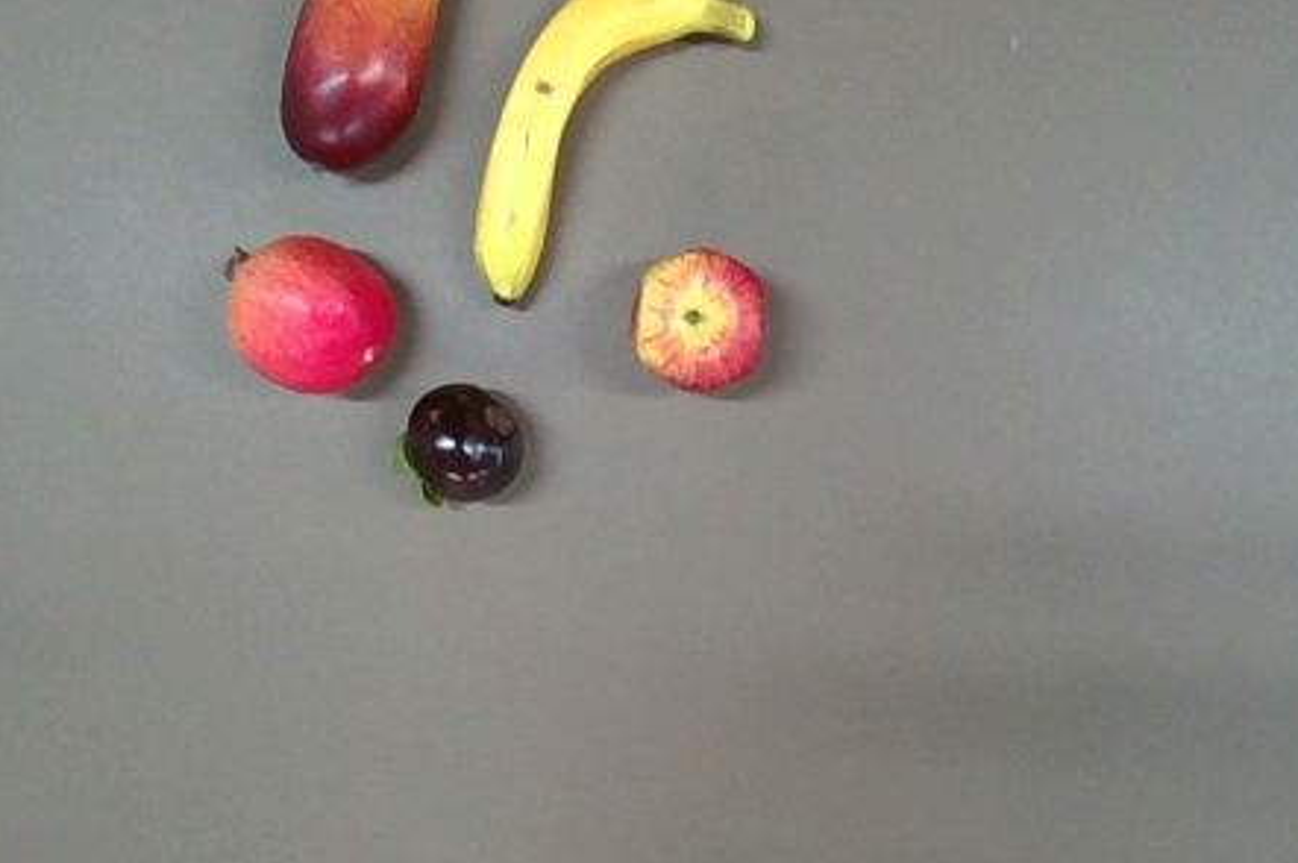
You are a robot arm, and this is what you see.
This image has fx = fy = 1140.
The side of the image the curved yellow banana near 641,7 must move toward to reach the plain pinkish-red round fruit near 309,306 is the left.
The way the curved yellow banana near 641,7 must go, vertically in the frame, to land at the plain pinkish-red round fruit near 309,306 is down.
